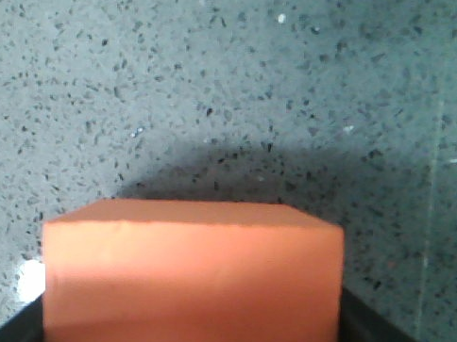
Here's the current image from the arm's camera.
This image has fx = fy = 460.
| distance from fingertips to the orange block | 27 mm. |
